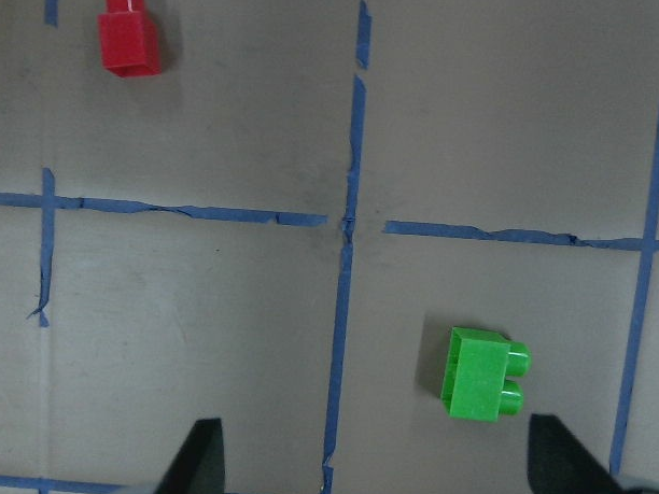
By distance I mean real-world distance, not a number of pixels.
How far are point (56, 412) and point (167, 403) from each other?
9.5cm

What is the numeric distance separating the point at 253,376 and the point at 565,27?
0.366 metres

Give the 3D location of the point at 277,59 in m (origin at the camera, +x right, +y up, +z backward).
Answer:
(-0.040, 0.143, -0.380)

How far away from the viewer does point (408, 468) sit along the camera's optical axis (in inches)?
16.47

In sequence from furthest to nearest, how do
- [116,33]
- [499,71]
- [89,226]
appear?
[89,226], [499,71], [116,33]

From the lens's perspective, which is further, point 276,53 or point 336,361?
point 336,361

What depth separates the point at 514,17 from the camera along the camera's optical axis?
37.0 cm

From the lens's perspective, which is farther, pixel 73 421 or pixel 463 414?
pixel 73 421

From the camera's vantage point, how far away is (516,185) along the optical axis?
1.266ft

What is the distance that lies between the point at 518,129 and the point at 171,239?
0.936 feet

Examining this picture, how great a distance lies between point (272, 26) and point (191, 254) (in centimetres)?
18.8

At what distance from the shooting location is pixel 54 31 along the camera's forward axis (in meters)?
0.383

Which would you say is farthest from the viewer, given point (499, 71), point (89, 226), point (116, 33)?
point (89, 226)

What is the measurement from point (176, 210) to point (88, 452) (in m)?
0.222

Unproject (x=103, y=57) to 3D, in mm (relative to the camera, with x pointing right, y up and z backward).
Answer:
(-160, 134, -355)

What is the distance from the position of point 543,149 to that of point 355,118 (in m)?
0.147

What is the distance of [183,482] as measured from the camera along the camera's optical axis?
0.112 meters

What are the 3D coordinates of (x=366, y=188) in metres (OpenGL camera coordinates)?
(0.029, 0.046, -0.390)

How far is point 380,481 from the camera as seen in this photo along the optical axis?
1.380 feet

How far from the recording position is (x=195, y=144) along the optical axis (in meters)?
0.390

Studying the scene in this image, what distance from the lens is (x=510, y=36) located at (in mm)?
372

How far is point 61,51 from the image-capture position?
0.385m
